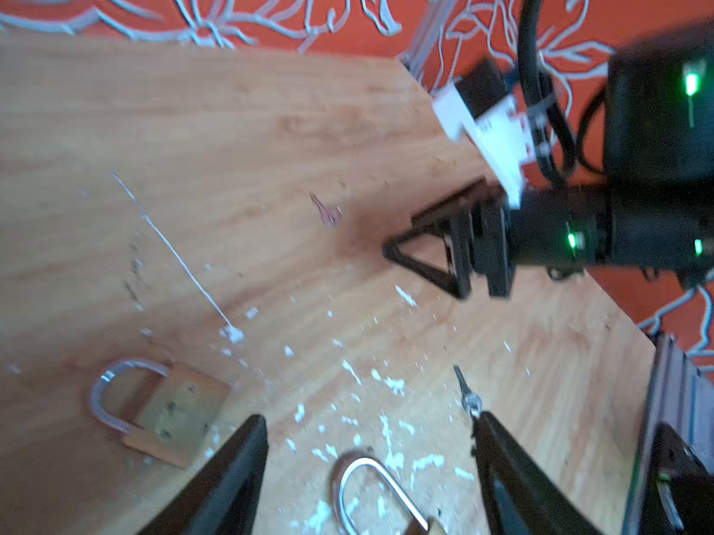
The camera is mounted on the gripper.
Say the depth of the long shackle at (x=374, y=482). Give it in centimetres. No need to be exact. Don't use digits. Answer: twenty-three centimetres
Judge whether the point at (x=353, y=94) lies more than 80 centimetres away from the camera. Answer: no
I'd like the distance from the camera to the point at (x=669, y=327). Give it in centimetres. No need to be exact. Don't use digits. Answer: fifty-two centimetres
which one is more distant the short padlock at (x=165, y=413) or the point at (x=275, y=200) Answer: the point at (x=275, y=200)
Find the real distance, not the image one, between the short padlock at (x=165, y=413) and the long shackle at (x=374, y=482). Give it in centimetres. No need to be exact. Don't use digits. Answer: fifteen centimetres
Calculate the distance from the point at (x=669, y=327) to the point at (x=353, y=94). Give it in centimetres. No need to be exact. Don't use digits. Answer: sixty-eight centimetres
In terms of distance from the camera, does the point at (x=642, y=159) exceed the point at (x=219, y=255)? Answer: no
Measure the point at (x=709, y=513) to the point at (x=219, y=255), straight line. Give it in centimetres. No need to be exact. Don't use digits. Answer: fifty-two centimetres
